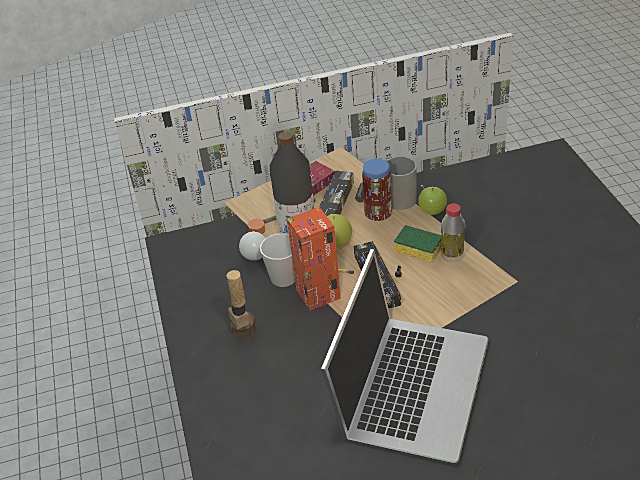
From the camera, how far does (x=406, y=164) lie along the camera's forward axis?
2.13m

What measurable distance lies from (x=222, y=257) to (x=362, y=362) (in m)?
0.52

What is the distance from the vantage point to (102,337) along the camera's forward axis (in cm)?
296.2

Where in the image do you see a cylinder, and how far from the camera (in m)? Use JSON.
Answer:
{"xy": [236, 288], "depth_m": 1.774}

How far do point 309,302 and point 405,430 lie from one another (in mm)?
380

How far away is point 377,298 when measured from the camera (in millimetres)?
1767

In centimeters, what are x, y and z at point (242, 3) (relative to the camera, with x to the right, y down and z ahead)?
(-41.7, -127.4, 473.7)

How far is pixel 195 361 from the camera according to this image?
1824 mm

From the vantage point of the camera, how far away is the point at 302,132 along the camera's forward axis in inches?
98.14

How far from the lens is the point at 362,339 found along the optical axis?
169.2 centimetres

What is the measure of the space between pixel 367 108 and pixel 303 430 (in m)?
1.12

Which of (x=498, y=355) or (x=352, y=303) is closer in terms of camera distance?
(x=352, y=303)

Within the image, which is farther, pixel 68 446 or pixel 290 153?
pixel 68 446

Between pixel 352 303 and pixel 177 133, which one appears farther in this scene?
pixel 177 133

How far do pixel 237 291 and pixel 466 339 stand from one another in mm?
476

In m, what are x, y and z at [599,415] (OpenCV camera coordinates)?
(0.523, 0.328, 1.646)

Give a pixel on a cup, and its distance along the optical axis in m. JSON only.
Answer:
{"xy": [278, 251], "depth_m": 1.983}

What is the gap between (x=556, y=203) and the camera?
2.11 meters

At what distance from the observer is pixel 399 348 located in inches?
70.43
